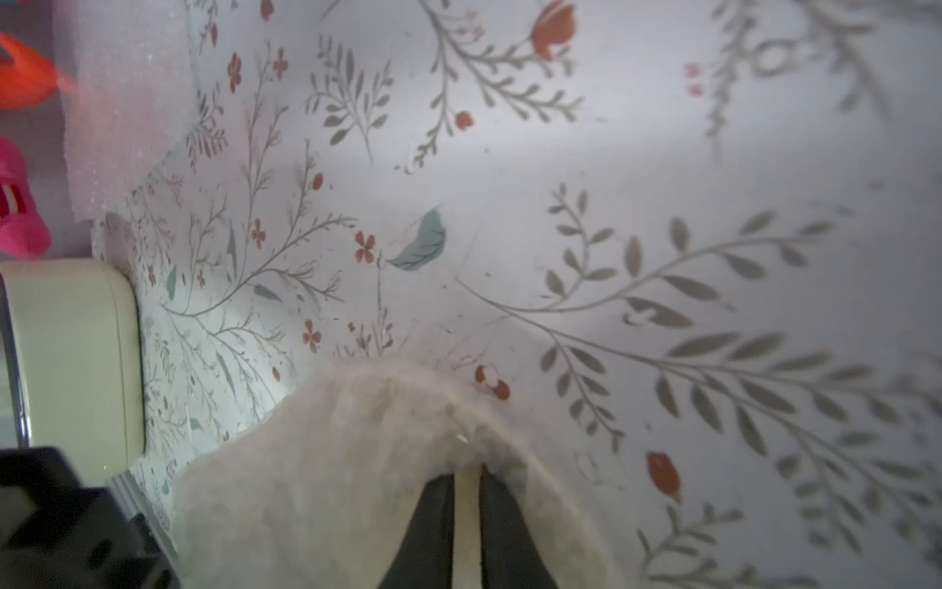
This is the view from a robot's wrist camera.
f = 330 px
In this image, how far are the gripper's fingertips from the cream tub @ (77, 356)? About 38.3 centimetres from the cream tub @ (77, 356).
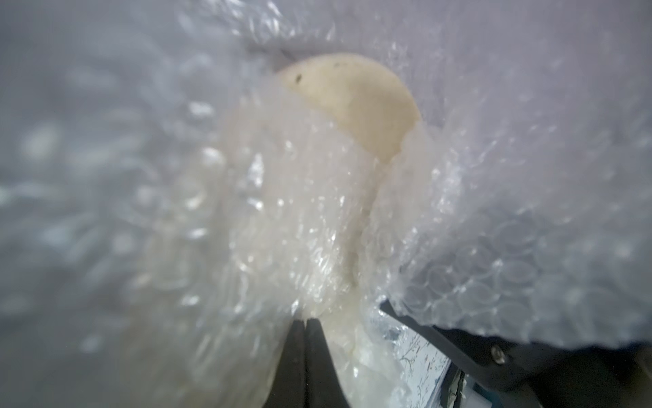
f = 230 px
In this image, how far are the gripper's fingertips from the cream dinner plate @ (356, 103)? About 8.6 centimetres from the cream dinner plate @ (356, 103).
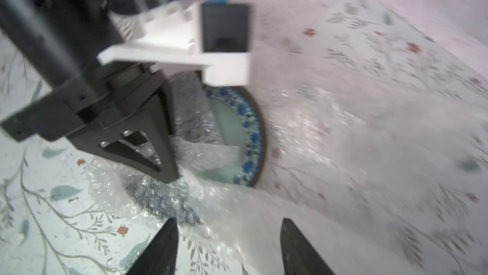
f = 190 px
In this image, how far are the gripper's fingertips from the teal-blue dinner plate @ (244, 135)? About 12.7 centimetres from the teal-blue dinner plate @ (244, 135).
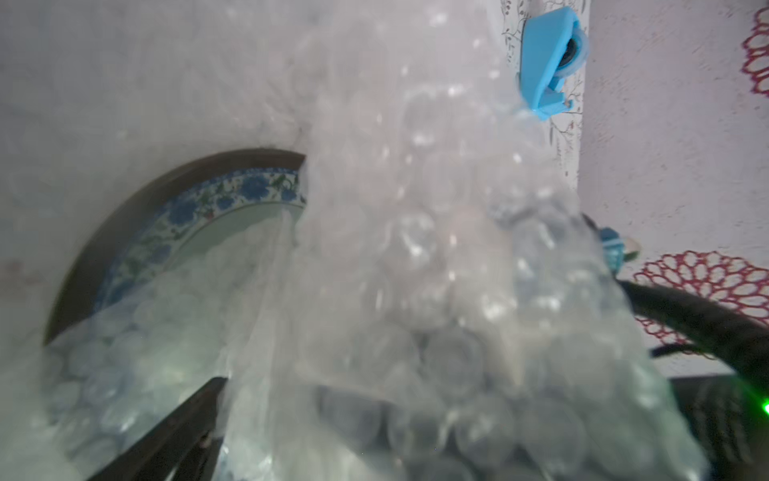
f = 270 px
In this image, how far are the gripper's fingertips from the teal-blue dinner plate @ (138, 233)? About 10.2 centimetres from the teal-blue dinner plate @ (138, 233).
